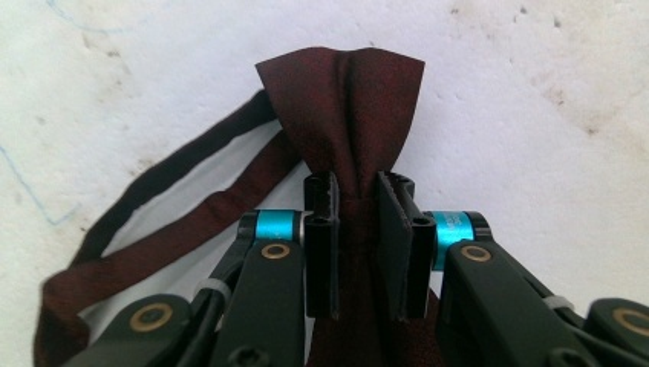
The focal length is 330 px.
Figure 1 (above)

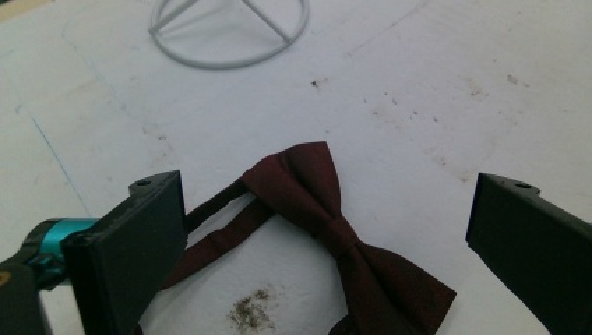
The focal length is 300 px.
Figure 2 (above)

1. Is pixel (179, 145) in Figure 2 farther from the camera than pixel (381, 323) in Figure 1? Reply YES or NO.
YES
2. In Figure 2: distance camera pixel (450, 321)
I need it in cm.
Approximately 14.9 centimetres
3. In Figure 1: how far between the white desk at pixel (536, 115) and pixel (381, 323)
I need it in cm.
Approximately 10.1 centimetres
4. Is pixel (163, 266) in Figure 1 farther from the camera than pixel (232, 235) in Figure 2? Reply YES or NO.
NO
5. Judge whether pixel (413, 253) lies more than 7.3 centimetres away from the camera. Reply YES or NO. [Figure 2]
YES
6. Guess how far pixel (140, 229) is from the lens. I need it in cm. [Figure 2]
Approximately 6.7 centimetres
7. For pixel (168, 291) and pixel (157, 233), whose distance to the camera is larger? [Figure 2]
Pixel (168, 291)
